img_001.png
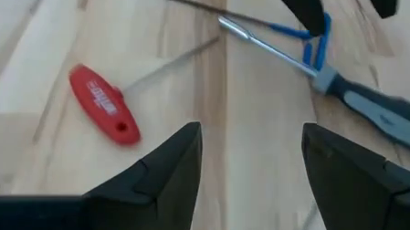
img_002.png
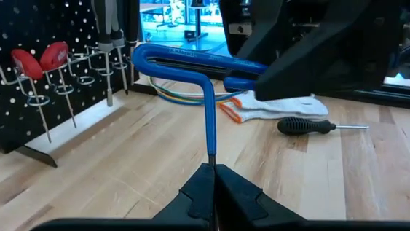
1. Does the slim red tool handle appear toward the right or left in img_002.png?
Left.
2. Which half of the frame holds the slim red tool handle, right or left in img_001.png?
Left.
